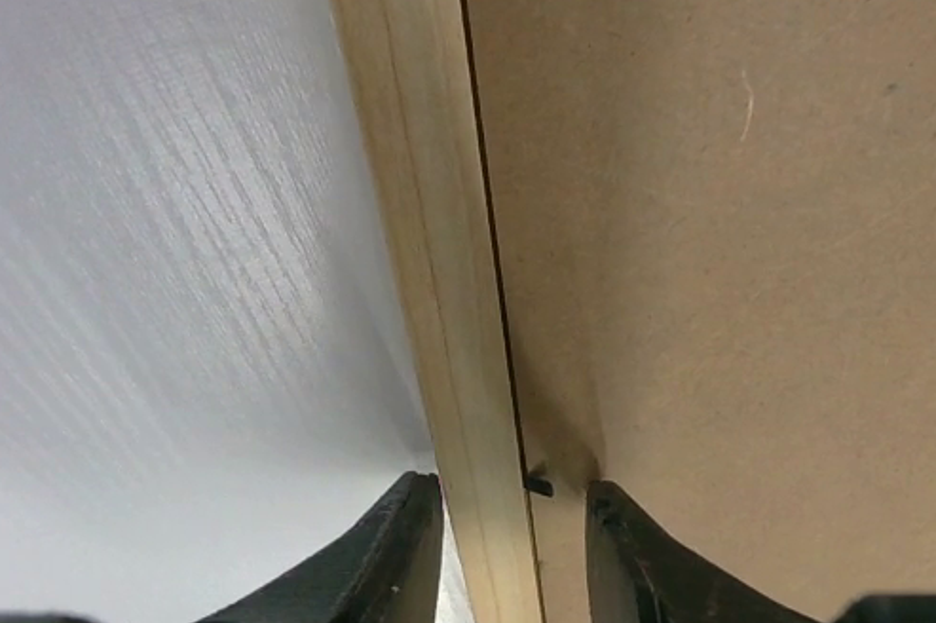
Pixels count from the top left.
For alignment with the wood strip located at (397, 2), the direction of travel is left.
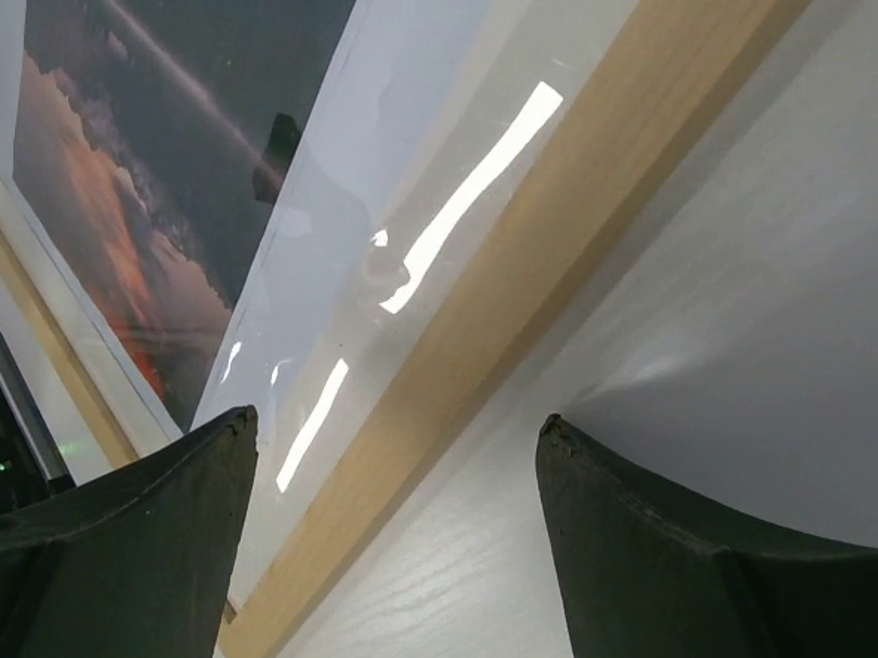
For alignment with the wooden strip located at (681, 55), the direction of travel is right.
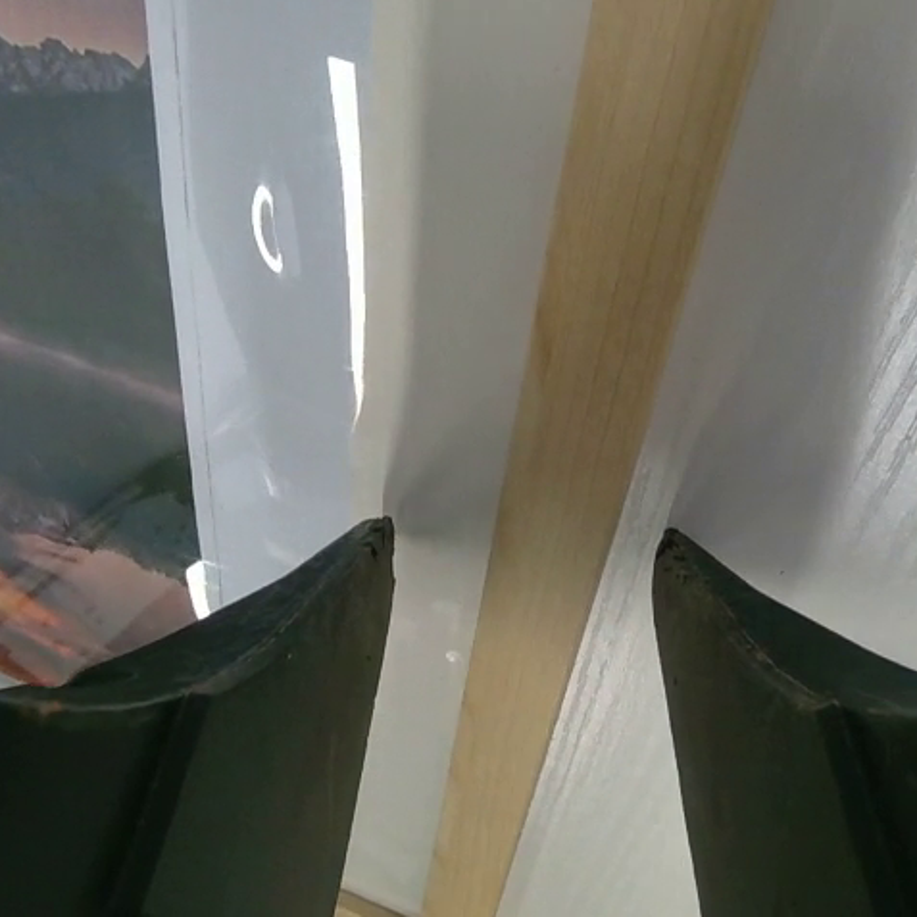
For alignment with the wooden strip located at (669, 60), the direction of travel is right.
